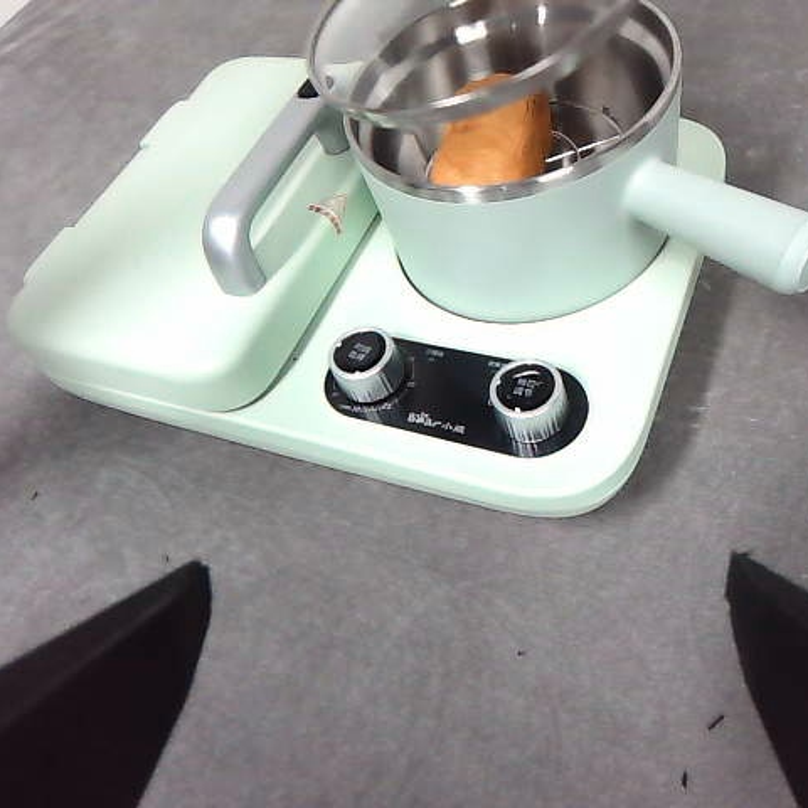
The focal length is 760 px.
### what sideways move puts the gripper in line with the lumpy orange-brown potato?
right 1.2 centimeters

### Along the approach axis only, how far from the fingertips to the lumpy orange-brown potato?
about 24.9 centimeters

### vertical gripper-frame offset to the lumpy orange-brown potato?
up 5.6 centimeters

